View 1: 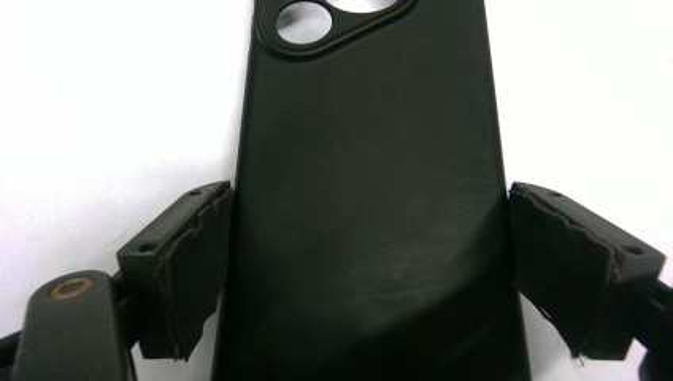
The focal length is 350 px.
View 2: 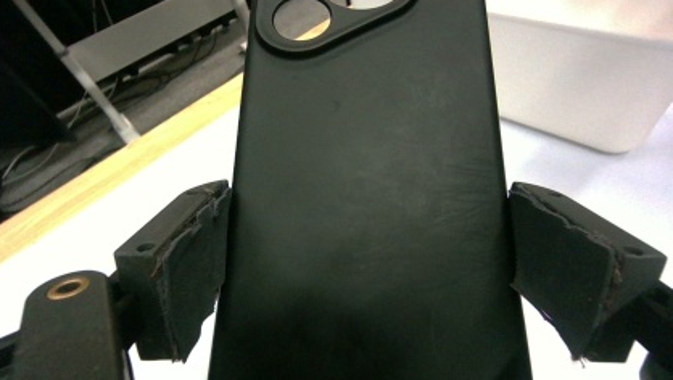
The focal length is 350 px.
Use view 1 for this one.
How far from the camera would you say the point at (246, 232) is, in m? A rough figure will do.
0.09 m.

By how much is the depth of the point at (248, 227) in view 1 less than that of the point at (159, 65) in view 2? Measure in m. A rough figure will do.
1.86 m.

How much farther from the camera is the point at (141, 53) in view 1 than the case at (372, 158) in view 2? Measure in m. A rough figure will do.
0.04 m.

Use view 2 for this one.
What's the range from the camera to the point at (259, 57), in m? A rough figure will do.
0.10 m.

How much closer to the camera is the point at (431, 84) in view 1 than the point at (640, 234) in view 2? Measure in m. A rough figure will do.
0.12 m.

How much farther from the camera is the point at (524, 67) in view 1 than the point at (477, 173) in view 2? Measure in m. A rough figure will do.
0.04 m.

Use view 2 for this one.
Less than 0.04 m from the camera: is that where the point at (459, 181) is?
No.

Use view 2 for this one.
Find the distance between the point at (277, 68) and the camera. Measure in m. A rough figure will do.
0.10 m.

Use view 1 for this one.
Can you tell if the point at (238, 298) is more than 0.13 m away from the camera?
No.

